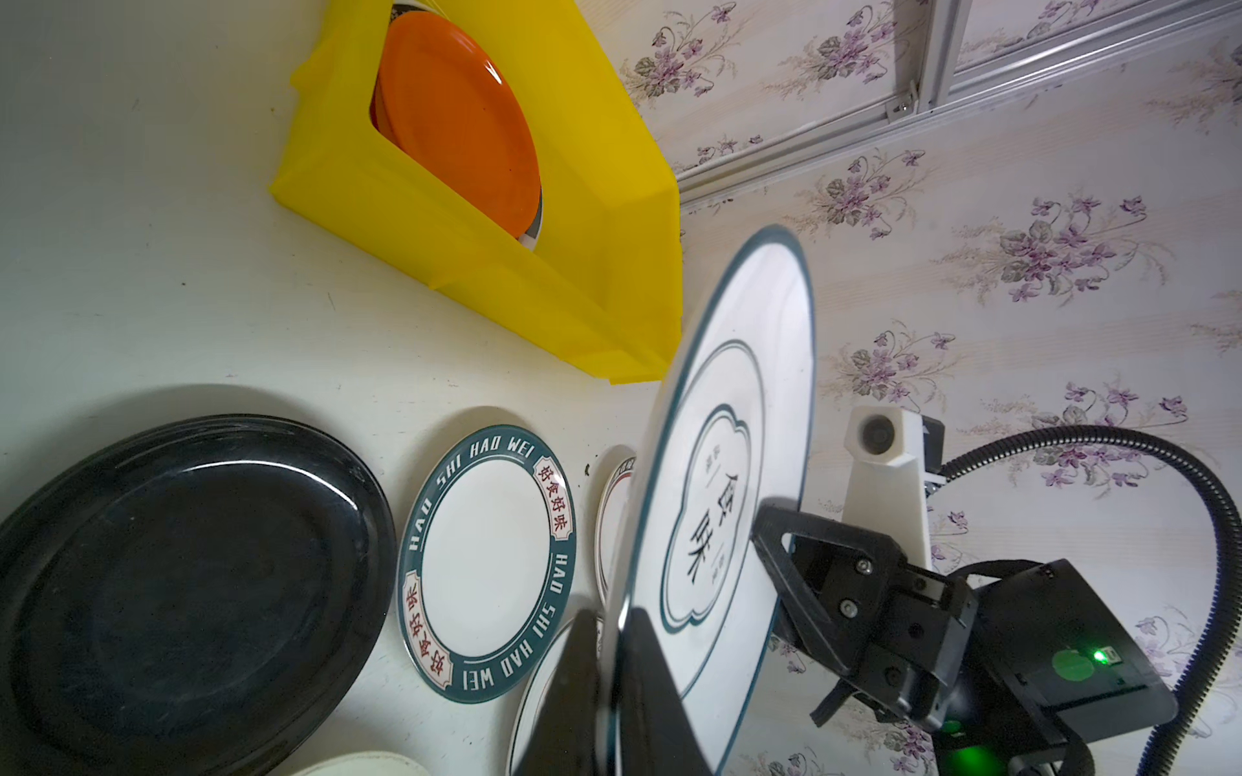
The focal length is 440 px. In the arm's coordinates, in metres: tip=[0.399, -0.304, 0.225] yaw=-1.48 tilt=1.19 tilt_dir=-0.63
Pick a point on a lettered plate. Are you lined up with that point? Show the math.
Lettered plate: pixel (485, 570)
Going straight down, the gripper lands at: (211, 582)
Error right in the picture ~ 0.164 m
Error up in the picture ~ -0.006 m (measured parallel to the ground, though from here the point appears above the landing spot)
Picture right, in the arm's axes = (cos(yaw), sin(yaw)) = (cos(-1.48), sin(-1.48)) = (0.091, -0.996)
Picture up, in the arm's axes = (-sin(yaw), cos(yaw)) = (0.996, 0.091)
Move = error right * picture right + error up * picture up = 0.164 * (0.091, -0.996) + (-0.006) * (0.996, 0.091) = (0.009, -0.164) m
New position = tip + move = (0.399, -0.304) + (0.009, -0.164) = (0.408, -0.468) m
Length of the move = sqrt(0.009**2 + (-0.164)**2) = 0.164 m
Lined up (within 0.02 m)? 0.164 >= 0.02, so no
